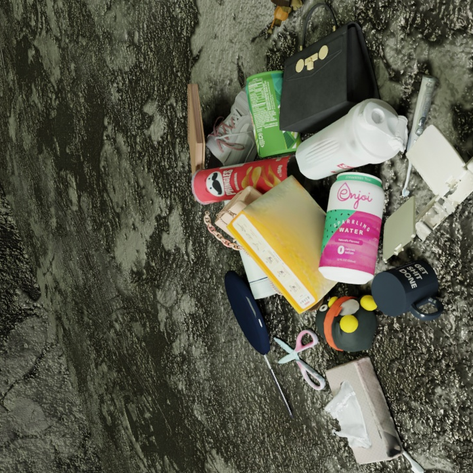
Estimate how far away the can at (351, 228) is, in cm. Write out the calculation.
Opposite edges: (362, 172), (346, 283)
Actual size ≈ 17.8 cm
Size in pixels = sqrt((362 - 346)^2 + (283 - 172)^2) = 112 px
Focal length ≈ 600 px
Depth = focal length * actual size / size in pixels = 600 * 17.8 / 112 = 95.4 cm
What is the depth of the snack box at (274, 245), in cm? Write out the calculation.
Opposite edges: (256, 198), (332, 288)
Actual size ≈ 20.0 cm
Size in pixels = sqrt((332 - 256)^2 + (288 - 198)^2) = 118 px
Depth = focal length * actual size / size in pixels = 600 * 20.0 / 118 = 101.7 cm
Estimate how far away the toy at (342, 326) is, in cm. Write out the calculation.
Opposite edges: (315, 323), (377, 323)
Actual size ≈ 10.8 cm
Size in pixels = 377 - 315 = 62 px
Depth = focal length * actual size / size in pixels = 600 * 10.8 / 62 = 104.5 cm
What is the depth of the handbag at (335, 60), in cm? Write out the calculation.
Opposite edges: (319, 3), (319, 130)
Actual size ≈ 21.2 cm
Size in pixels = 130 - 3 = 127 px
Depth = focal length * actual size / size in pixels = 600 * 21.2 / 127 = 100.2 cm
